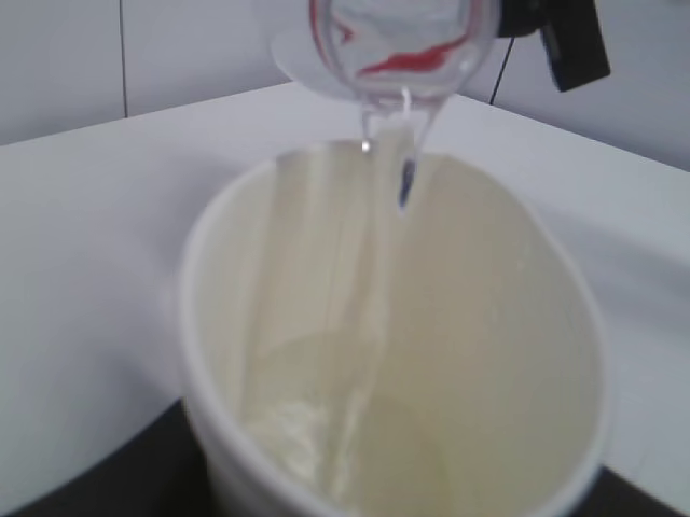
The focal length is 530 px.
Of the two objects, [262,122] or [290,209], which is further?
[262,122]

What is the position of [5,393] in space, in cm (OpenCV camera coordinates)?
(-12.2, 5.5, 19.2)

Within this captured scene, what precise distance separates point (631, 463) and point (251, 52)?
0.47 metres

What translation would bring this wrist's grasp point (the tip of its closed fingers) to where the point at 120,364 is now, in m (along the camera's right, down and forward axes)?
(-0.092, 0.018, 0.092)

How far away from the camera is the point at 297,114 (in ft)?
1.66

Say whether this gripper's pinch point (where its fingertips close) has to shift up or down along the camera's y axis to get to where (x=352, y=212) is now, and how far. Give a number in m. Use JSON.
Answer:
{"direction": "up", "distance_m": 0.038}

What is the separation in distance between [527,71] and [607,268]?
36.8 centimetres

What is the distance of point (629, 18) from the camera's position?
0.57 meters

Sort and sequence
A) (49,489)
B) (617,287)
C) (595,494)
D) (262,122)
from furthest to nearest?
(262,122), (617,287), (49,489), (595,494)

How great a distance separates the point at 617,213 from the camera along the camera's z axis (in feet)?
1.45

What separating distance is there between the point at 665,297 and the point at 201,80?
409 mm

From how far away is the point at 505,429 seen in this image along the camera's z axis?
9.0 cm

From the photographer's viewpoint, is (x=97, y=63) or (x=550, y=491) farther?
(x=97, y=63)

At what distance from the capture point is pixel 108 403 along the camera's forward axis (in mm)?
196

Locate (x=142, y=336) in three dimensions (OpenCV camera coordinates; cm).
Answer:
(-8.6, 4.1, 22.7)

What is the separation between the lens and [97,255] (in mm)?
269

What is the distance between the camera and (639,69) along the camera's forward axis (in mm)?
577

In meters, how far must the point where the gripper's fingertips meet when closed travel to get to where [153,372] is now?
0.12

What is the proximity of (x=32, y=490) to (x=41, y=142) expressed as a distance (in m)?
0.27

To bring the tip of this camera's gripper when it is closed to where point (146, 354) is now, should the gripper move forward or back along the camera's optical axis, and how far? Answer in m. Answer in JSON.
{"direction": "forward", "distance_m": 0.098}

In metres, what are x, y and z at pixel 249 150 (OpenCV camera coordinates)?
(-0.075, -0.071, 0.415)

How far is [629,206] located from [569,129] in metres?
0.21

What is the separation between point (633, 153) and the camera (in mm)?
610

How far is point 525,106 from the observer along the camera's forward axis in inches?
25.96

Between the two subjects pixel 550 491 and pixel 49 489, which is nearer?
pixel 550 491

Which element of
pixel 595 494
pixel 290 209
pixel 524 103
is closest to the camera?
pixel 595 494
